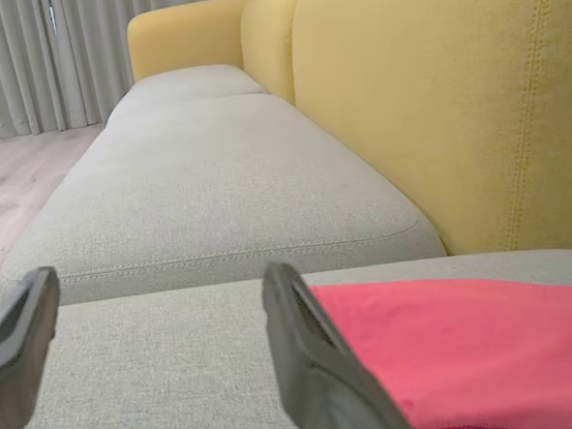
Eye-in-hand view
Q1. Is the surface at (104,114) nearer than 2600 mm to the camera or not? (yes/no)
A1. No.

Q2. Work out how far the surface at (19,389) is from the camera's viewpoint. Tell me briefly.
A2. Close to 74 mm.

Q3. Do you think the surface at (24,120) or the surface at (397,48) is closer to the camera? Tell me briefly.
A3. Looks like the surface at (397,48).

